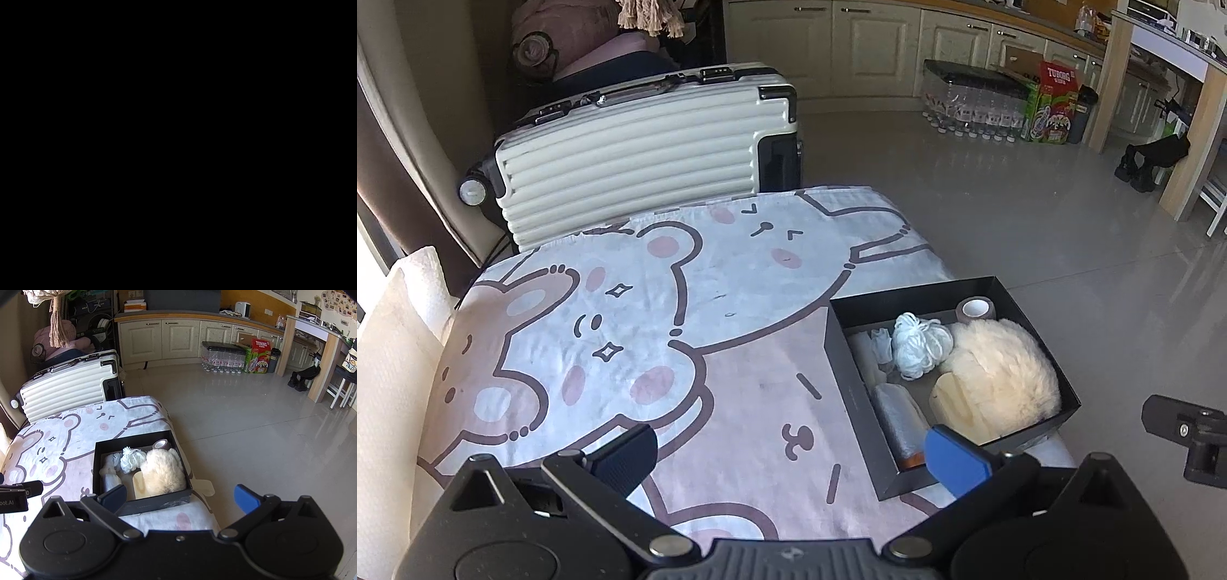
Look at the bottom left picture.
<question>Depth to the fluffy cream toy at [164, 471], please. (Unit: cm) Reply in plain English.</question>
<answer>The camera sees the fluffy cream toy at [164, 471] at a depth of 32.3 cm.</answer>
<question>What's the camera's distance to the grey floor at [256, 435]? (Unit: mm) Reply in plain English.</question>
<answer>The depth of the grey floor at [256, 435] is 797 mm.</answer>
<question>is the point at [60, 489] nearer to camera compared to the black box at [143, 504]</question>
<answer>no</answer>
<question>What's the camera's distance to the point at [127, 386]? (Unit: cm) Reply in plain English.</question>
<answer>The camera is separated from the point at [127, 386] by 112.6 cm.</answer>
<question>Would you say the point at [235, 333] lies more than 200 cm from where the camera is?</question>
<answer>no</answer>
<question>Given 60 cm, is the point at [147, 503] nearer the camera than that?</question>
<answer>yes</answer>
